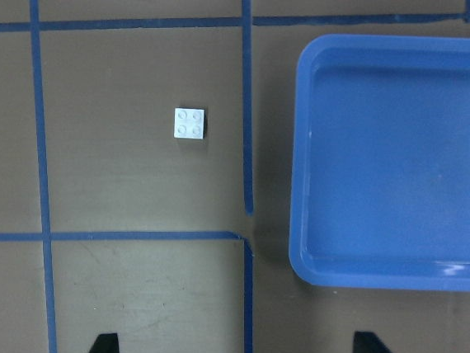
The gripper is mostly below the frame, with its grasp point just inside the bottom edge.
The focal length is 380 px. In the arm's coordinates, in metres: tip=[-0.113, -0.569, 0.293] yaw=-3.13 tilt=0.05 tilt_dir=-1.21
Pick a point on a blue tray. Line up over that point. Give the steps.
Blue tray: pixel (381, 195)
Spot straight below the gripper: (225, 231)
Gap right in the image: about 0.180 m
Gap up in the image: about 0.039 m
Image right, in the arm's axes = (cos(yaw), sin(yaw)) = (cos(-3.13), sin(-3.13)) = (-1.000, -0.012)
Image up, in the arm's axes = (-sin(yaw), cos(yaw)) = (0.012, -1.000)
Move = gap right * image right + gap up * image up = 0.180 * (-1.000, -0.012) + 0.039 * (0.012, -1.000) = (-0.180, -0.041) m
Goal = tip + move = (-0.113, -0.569) + (-0.180, -0.041) = (-0.293, -0.610) m
Length of the move = sqrt((-0.180)^2 + (-0.041)^2) = 0.185 m
Already lined up (within 0.02 m)? 0.185 >= 0.02, so no
